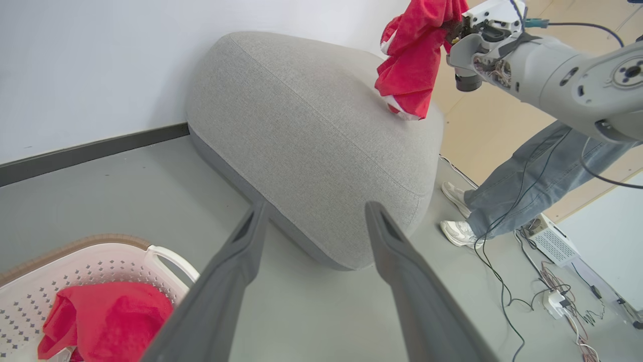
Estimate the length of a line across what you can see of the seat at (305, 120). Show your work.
Real size: about 53.4 cm
Opposite edges: (218, 40), (419, 223)
Apparent size = sqrt((419 - 218)^2 + (223 - 40)^2) = 272 px
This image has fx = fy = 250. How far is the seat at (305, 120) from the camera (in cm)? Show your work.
Depth = focal length * real size / apparent size = 250 * 53.4 / 272 = 49.1 cm
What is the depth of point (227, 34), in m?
0.510
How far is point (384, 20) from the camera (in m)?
1.151
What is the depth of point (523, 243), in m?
1.560
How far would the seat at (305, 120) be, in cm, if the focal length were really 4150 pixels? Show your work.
Depth = focal length * real size / apparent size = 4150 * 53.4 / 272 = 814.7 cm
